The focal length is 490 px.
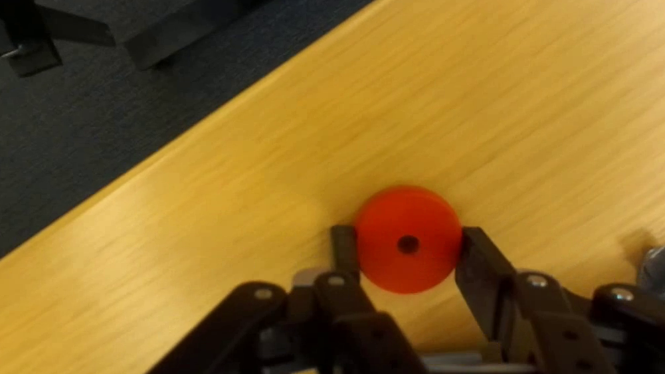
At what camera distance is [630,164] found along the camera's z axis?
0.576ft

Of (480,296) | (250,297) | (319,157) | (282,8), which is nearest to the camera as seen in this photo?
(250,297)

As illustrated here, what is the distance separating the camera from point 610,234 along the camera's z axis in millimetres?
181

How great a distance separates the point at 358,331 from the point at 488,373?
0.026 metres

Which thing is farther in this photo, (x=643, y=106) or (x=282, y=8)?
(x=282, y=8)

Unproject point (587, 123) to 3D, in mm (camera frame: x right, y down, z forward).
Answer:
(88, -22, 171)

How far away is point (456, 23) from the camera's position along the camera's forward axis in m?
0.161

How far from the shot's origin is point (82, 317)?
0.175 meters

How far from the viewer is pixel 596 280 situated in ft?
0.607

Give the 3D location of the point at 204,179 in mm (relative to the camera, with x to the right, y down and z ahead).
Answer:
(-44, -3, 167)

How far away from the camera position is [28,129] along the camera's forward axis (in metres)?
0.993

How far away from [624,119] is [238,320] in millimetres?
148

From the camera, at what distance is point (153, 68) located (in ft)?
3.207

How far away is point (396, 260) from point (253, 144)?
0.062 metres

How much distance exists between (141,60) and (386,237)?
921 millimetres

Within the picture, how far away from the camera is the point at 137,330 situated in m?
0.178

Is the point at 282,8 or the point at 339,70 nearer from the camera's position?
the point at 339,70

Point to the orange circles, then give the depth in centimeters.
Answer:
(410, 215), 15.7 centimeters
